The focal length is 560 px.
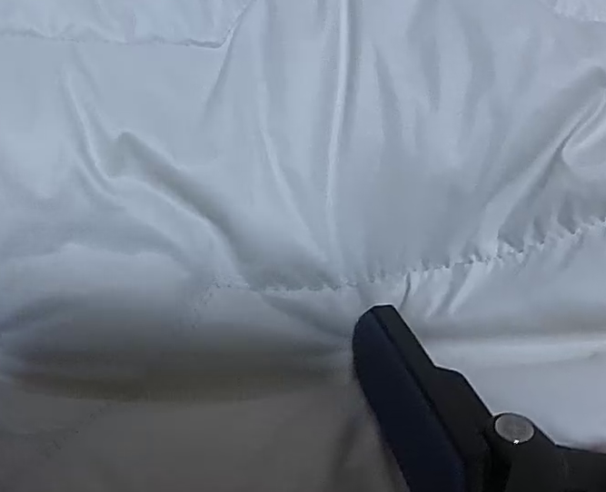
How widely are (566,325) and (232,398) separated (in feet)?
0.272

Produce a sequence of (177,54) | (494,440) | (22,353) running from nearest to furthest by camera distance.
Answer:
(494,440), (22,353), (177,54)

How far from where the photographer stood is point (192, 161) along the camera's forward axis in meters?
0.117

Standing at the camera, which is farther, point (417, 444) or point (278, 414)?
point (278, 414)

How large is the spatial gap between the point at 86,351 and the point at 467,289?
0.279ft

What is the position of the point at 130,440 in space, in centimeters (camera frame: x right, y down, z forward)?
(-3.1, 3.9, 10.2)

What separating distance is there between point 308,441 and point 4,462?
6.0 cm

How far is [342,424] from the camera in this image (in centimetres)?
11.2

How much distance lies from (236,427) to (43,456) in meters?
0.038

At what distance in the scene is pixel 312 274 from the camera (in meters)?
0.121

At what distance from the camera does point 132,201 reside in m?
0.113

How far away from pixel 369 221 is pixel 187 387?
53 mm

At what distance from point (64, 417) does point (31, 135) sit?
6.1 centimetres

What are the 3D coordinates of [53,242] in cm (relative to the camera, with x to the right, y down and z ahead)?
(-5.1, 0.0, 10.8)

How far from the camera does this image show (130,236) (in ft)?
0.369

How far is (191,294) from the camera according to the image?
11.3 centimetres

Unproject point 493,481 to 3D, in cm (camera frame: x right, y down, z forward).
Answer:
(2.8, 3.3, 7.2)

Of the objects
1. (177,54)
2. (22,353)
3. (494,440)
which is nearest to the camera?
(494,440)

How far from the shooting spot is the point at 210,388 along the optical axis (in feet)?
0.366

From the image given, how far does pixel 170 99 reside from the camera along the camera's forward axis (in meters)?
0.120

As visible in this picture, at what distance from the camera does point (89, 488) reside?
9.5 centimetres

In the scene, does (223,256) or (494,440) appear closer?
(494,440)

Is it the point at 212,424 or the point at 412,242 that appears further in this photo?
the point at 412,242
